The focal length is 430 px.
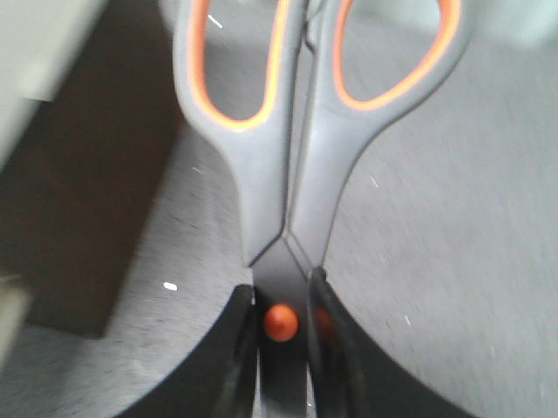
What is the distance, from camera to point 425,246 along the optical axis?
1.440 ft

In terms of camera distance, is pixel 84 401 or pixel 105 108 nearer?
pixel 105 108

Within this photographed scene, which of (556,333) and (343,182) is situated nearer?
(343,182)

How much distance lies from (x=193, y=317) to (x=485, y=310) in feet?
0.892

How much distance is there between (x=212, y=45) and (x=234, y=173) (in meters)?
0.509

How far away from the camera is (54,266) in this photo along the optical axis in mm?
262

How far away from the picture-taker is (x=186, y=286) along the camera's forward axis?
1.322 feet

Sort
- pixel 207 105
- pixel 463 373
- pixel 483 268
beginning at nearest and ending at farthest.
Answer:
pixel 207 105 < pixel 463 373 < pixel 483 268

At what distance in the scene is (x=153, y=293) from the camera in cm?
39.8

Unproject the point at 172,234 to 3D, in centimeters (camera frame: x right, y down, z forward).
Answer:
(-10.4, 3.6, 42.8)

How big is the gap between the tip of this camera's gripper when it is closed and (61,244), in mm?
199

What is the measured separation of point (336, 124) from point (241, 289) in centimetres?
4.8

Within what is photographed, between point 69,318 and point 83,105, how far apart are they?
0.520 feet

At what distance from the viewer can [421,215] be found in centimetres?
45.7

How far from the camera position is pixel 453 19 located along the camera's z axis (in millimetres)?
108

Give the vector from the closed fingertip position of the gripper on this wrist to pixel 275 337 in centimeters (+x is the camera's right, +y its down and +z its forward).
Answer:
(-0.3, 0.2, -1.0)

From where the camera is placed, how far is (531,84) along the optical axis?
0.563 meters

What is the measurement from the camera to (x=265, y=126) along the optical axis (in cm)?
10.8

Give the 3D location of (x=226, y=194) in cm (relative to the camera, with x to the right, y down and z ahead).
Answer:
(-5.3, -0.5, 45.5)

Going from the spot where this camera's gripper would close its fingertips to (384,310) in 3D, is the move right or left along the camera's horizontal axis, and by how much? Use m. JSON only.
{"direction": "right", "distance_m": 0.098}

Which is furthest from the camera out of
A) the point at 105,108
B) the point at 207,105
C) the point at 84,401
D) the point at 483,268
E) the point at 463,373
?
the point at 483,268

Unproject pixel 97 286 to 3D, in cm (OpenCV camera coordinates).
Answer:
(-13.3, 6.5, 32.2)

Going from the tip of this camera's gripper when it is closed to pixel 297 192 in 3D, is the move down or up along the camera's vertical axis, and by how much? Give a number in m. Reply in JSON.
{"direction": "up", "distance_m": 0.033}

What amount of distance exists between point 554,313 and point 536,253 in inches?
2.40

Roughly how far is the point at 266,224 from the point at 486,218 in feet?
1.369

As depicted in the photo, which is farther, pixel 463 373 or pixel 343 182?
pixel 463 373

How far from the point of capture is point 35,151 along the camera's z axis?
0.749ft
